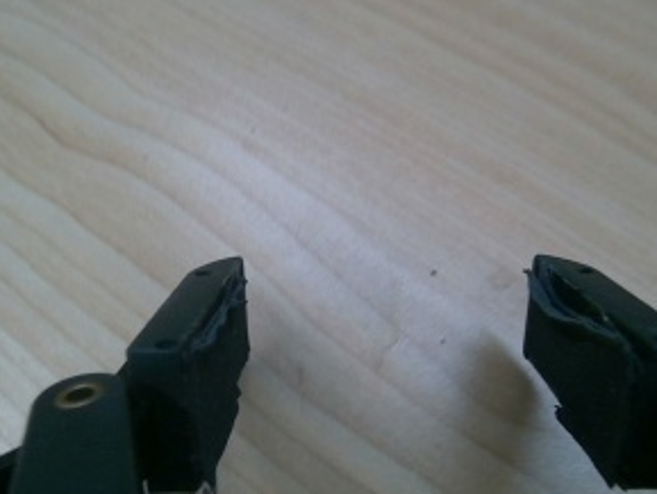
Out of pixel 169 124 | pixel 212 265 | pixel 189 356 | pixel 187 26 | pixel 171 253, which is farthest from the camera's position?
pixel 187 26

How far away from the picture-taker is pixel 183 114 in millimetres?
147

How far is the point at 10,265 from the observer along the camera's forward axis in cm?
12.1

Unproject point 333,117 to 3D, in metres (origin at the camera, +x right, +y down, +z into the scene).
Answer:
(0.001, -0.038, 0.147)

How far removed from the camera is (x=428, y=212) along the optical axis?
12.9cm

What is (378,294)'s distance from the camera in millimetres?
116

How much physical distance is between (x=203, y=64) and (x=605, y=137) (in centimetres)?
12.5

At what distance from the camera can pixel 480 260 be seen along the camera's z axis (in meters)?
0.121

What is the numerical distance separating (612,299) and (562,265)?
0.013m

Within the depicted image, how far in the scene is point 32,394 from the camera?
0.104m

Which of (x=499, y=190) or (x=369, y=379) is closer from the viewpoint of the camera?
(x=369, y=379)

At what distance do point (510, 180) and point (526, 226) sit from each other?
0.049 feet

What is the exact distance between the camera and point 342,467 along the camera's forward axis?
0.097 meters

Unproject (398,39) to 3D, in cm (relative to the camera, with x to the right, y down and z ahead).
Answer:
(2.4, -6.9, 16.6)

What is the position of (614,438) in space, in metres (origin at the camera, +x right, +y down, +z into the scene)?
(0.040, 0.026, 0.066)

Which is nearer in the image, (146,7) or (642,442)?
(642,442)

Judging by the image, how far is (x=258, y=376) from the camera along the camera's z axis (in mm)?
106

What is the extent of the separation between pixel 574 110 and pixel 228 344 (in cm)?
12.9

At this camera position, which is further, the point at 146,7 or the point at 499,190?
the point at 146,7

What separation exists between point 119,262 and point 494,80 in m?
0.123

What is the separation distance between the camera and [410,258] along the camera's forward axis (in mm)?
122

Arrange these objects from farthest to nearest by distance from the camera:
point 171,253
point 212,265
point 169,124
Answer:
point 169,124 → point 171,253 → point 212,265
